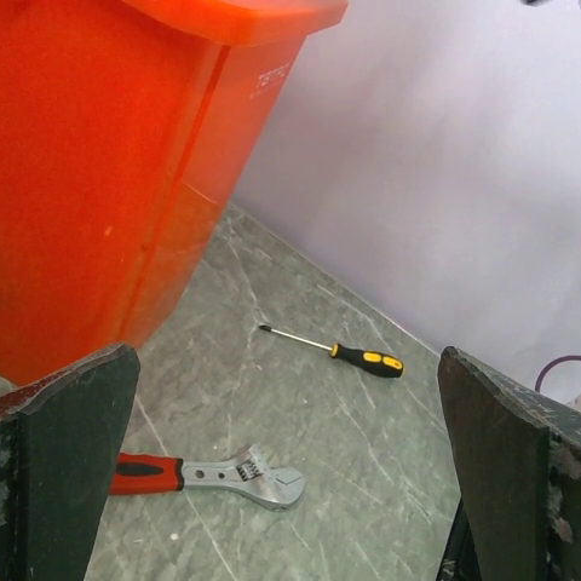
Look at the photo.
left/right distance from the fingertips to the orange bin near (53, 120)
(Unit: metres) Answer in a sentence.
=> The arm's lateral step to align the jaws with the orange bin near (53, 120) is 0.149 metres left.
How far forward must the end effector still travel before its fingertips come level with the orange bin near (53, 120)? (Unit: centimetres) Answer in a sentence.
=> Ignoring sideways offset, the orange bin near (53, 120) is ahead of the fingertips along the approach axis by 19.6 centimetres.
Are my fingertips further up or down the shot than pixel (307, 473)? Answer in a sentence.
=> In the shot, the fingertips appear further up.
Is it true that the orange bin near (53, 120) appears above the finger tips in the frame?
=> Yes.
